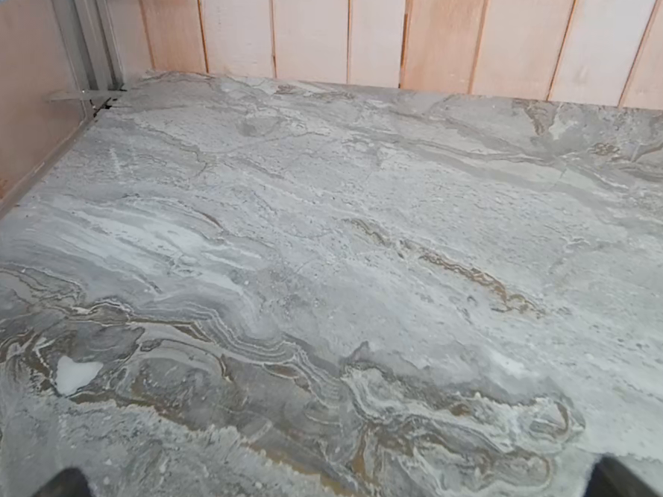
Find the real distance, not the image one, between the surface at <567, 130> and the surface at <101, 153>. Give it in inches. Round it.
About 14 in
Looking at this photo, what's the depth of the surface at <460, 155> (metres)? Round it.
About 0.37 m
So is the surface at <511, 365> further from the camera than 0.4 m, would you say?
No
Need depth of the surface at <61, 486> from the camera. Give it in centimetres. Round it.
About 9 cm
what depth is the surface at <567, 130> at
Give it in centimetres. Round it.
About 39 cm
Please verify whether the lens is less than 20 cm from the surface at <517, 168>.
No
